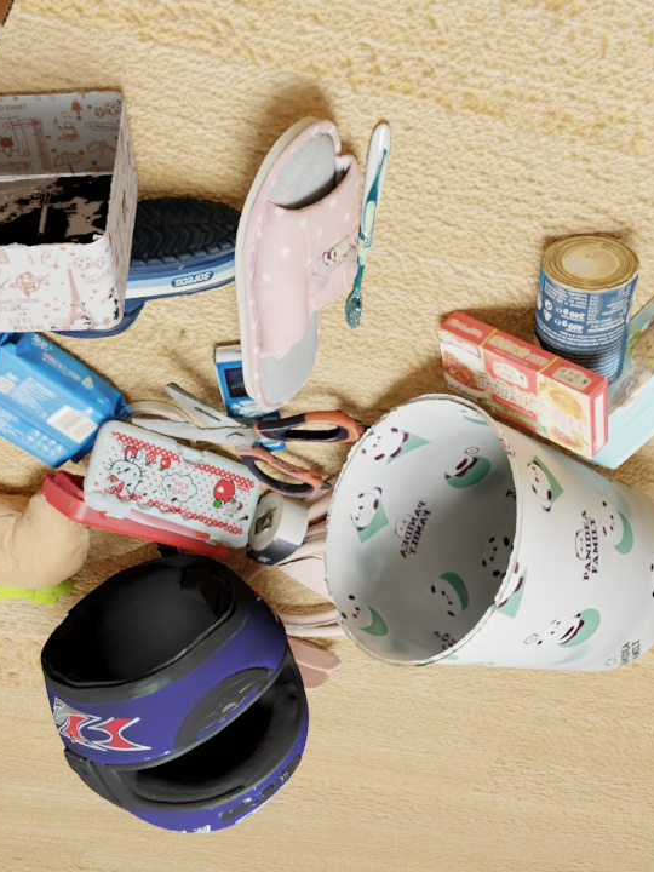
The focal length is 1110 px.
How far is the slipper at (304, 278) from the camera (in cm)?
86.1
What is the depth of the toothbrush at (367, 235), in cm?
87.6
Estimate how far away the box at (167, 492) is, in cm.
104.0
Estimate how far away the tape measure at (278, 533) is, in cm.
109.2
